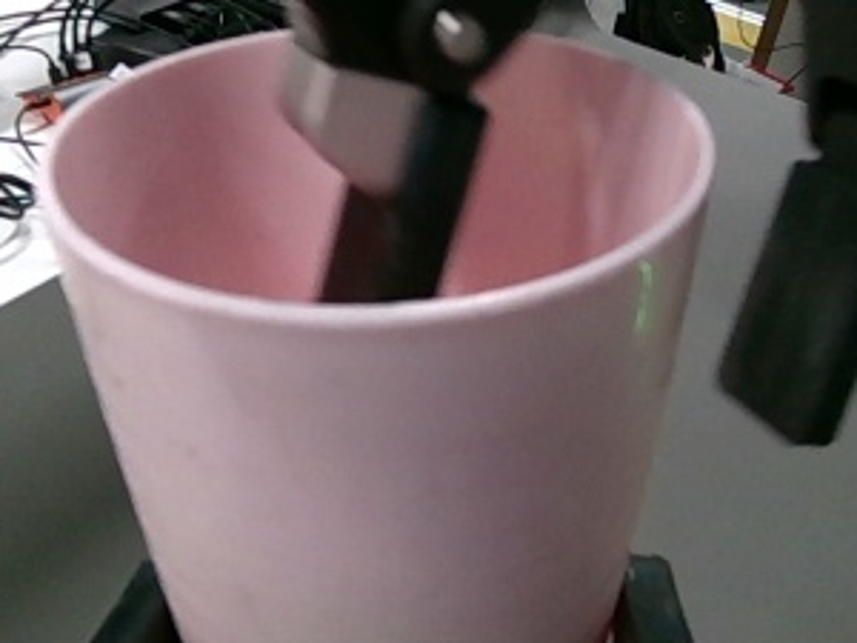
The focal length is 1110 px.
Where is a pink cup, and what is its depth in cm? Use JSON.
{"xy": [387, 498], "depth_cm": 9.8}
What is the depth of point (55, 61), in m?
1.07
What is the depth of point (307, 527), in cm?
10.1
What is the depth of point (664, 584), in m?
0.15
